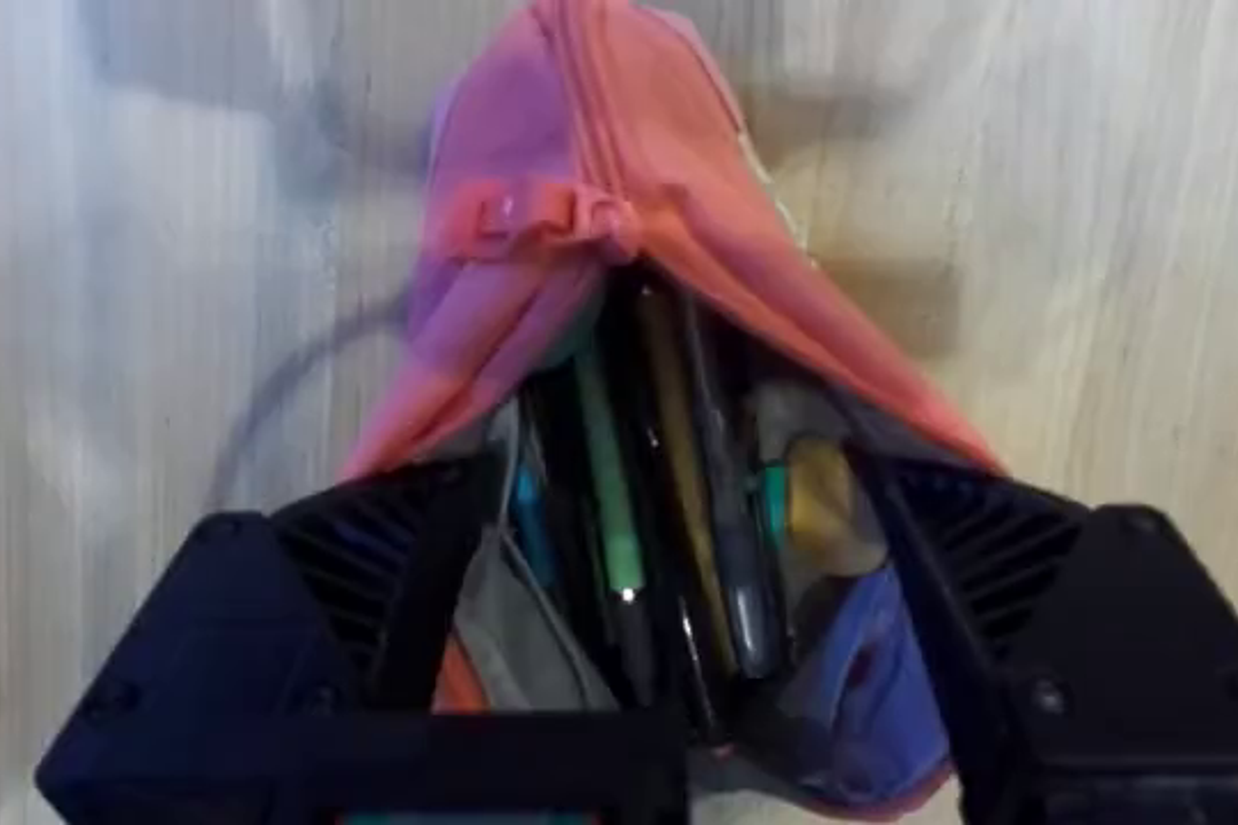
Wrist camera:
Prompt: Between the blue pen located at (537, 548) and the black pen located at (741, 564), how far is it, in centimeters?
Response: 5.6 cm

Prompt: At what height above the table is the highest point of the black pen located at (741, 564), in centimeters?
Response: 4.7 cm

